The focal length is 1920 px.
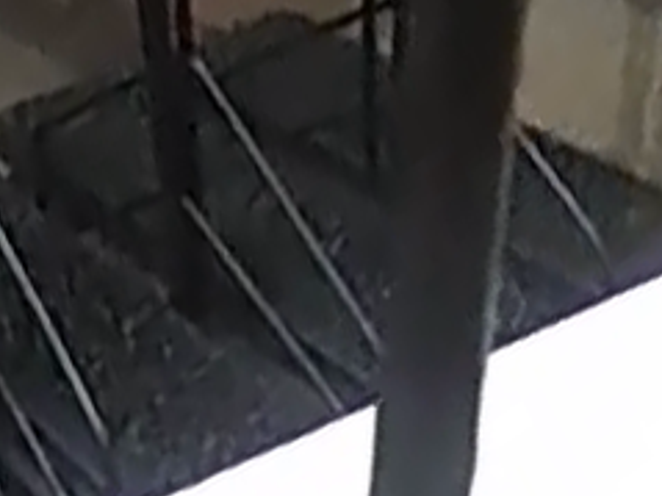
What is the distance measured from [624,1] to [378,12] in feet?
0.609

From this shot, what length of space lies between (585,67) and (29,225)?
0.444 meters

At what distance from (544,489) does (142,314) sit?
0.509m

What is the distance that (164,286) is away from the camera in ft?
4.271

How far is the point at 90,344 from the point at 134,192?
17.7 cm

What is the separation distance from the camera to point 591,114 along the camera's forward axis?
1.495 m

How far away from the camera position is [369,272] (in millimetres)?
1402

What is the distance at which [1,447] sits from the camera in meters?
1.205

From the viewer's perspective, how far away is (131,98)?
1.402m

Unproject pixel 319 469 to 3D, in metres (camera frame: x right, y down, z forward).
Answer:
(-0.005, 0.092, 0.802)

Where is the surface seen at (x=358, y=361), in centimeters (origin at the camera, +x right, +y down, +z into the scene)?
(1.8, 7.4, 126.2)

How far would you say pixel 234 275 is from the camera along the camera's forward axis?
1.269 metres

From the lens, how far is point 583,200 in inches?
53.19

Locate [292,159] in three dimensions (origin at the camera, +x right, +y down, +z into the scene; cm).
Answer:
(-2.9, -6.7, 144.3)

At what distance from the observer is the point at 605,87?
148.2cm

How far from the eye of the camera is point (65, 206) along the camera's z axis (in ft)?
4.493
